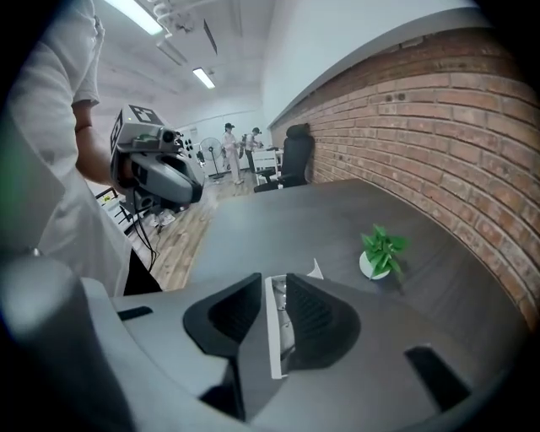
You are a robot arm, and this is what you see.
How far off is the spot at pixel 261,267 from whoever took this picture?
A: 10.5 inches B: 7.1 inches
A
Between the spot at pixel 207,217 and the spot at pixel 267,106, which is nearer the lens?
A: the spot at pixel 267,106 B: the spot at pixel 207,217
B
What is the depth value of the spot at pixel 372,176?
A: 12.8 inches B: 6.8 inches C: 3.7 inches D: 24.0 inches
D
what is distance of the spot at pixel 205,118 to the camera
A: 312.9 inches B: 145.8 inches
B
